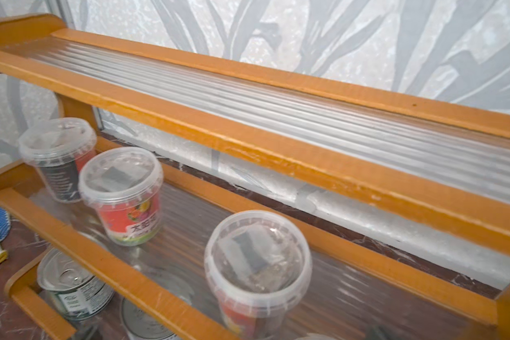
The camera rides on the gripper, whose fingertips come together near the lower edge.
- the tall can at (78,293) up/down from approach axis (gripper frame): Down: 167 millimetres
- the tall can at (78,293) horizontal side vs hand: Left
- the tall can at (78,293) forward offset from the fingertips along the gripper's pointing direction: 168 millimetres
